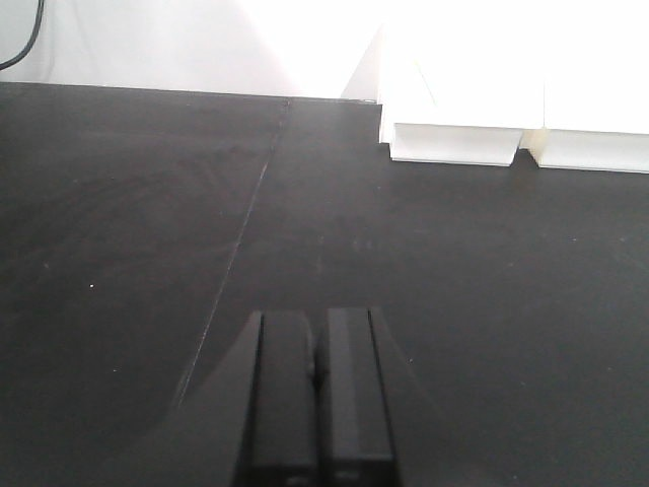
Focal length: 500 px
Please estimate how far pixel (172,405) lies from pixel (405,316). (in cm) Approximately 15.9cm
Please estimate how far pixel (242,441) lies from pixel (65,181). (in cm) Approximately 49.7cm
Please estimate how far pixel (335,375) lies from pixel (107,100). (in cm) Approximately 69.7cm
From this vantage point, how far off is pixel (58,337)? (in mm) Approximately 325mm
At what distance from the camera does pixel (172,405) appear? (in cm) Approximately 28.4cm
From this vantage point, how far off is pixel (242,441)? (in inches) Approximately 2.7in
